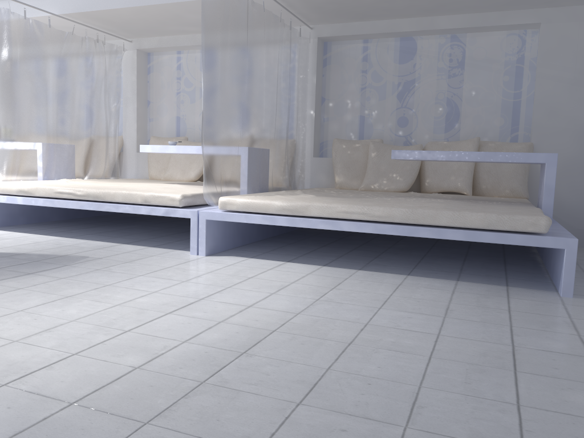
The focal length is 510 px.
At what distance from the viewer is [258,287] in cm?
256

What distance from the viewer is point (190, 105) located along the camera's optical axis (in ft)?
19.2

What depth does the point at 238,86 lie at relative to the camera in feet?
12.3

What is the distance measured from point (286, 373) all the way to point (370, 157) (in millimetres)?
3472

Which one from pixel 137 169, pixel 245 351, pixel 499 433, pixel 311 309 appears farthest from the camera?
pixel 137 169

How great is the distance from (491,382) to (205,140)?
2447 millimetres

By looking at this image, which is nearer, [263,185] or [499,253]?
[499,253]

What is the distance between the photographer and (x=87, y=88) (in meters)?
5.28

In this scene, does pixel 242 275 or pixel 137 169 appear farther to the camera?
pixel 137 169

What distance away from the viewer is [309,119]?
5.11 m

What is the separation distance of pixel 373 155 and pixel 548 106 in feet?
5.03

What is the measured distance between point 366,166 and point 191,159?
74.5 inches

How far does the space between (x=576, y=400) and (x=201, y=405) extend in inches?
40.4

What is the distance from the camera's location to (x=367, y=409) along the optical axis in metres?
1.31

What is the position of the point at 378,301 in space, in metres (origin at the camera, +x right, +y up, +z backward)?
(0.41, -0.38, -2.36)

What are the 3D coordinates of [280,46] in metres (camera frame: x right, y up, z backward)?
(-0.10, 1.49, -4.37)

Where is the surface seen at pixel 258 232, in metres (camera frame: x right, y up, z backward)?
(-0.27, -0.11, -4.07)

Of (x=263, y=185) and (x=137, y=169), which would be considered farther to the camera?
(x=137, y=169)

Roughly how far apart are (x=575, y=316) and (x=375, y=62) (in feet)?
11.3

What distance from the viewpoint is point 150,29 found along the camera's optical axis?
17.7 feet

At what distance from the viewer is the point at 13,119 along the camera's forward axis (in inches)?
176

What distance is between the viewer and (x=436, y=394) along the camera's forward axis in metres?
1.40

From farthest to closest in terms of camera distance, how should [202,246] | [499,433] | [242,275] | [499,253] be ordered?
[499,253] > [202,246] > [242,275] > [499,433]
